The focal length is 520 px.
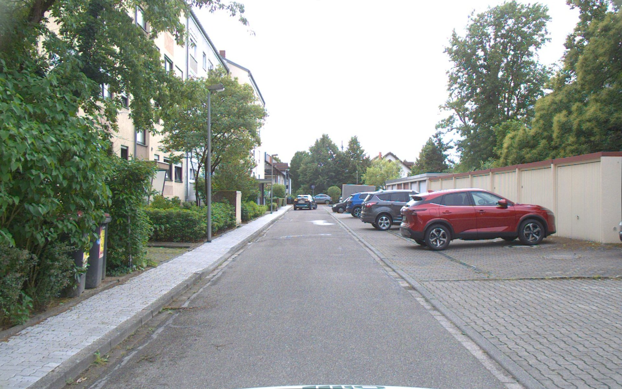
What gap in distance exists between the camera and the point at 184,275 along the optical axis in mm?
9429

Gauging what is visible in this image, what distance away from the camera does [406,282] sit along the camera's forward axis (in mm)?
9157

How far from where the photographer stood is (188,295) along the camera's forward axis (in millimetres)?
8181

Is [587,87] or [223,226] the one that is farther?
[587,87]

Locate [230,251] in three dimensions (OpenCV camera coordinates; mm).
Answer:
(-2274, 1521, 13914)

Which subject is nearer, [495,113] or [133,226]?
[133,226]

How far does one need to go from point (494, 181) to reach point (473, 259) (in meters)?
11.1

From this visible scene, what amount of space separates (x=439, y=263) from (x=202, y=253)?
5770mm

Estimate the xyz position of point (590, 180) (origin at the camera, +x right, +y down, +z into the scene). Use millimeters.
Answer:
(7828, -306, 14912)

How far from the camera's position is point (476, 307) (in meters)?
7.03

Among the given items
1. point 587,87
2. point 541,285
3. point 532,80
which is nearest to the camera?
point 541,285

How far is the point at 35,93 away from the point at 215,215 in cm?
1147

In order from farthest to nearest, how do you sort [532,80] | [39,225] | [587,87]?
1. [532,80]
2. [587,87]
3. [39,225]

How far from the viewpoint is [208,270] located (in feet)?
34.1

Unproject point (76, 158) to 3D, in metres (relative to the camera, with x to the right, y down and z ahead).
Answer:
(-2.77, -0.36, 6.05)

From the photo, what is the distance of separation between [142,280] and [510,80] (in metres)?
47.5

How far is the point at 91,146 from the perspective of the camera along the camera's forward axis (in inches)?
245

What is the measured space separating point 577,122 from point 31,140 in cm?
2109

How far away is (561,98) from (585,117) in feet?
10.00

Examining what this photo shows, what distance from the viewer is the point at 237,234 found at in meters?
19.2

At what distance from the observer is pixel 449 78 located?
51.1m

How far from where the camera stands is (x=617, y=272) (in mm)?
9808

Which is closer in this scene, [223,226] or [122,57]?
[122,57]
